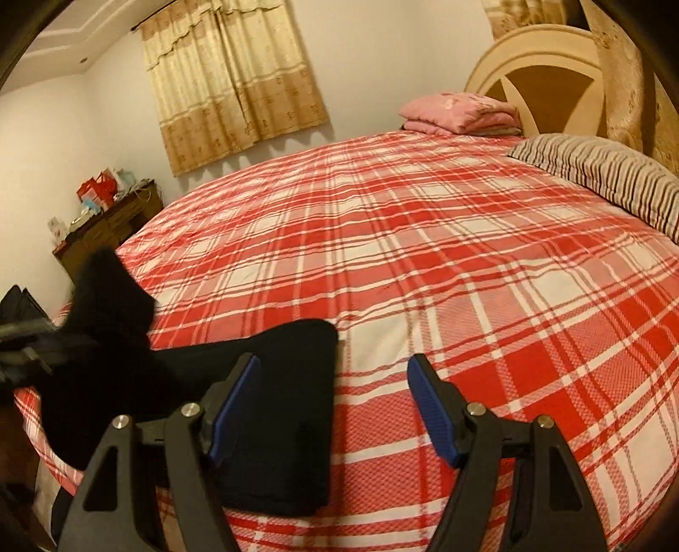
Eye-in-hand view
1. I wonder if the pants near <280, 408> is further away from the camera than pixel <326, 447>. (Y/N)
Y
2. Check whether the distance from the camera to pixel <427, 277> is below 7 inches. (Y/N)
N
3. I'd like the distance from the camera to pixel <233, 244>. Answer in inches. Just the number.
17.7
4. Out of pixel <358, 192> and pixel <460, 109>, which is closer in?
pixel <358, 192>
